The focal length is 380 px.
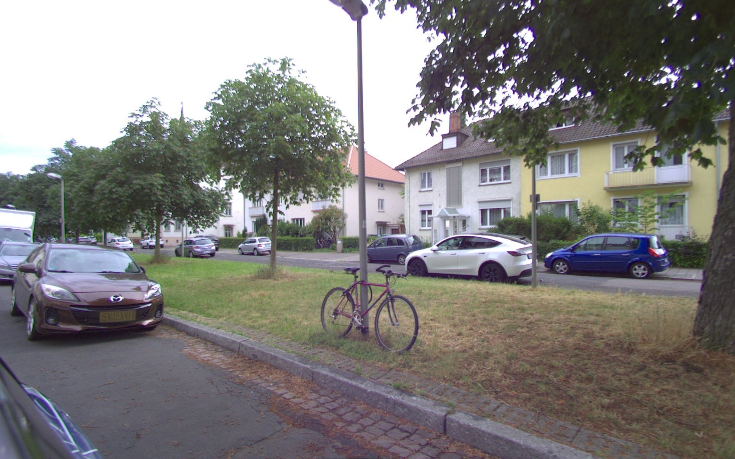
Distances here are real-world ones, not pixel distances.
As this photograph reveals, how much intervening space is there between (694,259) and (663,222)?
13.2 ft

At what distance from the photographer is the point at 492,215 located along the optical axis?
87.4 ft

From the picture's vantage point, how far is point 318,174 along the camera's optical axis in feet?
44.9

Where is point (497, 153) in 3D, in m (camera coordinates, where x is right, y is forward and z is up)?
(9.19, 25.94, 4.93)

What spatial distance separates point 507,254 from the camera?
1171 centimetres

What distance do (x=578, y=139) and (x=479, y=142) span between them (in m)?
6.80

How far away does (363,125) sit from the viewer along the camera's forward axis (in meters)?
5.30

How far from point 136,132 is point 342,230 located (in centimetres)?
2116

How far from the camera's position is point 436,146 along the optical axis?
101ft

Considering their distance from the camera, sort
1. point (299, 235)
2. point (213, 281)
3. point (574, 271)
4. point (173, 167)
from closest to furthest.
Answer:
point (213, 281)
point (574, 271)
point (173, 167)
point (299, 235)

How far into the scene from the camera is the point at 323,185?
1386 centimetres

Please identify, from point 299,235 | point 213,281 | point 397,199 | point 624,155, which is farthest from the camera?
point 397,199

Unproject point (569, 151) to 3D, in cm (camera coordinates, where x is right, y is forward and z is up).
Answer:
(1258, 2314, 452)

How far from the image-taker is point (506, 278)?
10670mm

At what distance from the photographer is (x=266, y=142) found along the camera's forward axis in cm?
1094

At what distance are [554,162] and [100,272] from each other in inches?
967

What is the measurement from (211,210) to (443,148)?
17660 millimetres

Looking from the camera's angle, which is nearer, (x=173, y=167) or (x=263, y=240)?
(x=173, y=167)

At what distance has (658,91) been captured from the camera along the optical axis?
15.3 ft

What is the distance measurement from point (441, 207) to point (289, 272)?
707 inches

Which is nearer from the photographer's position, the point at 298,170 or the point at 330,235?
the point at 298,170

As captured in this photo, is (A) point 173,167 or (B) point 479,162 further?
(B) point 479,162

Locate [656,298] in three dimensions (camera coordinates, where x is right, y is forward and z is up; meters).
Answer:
(5.11, 6.63, -1.18)
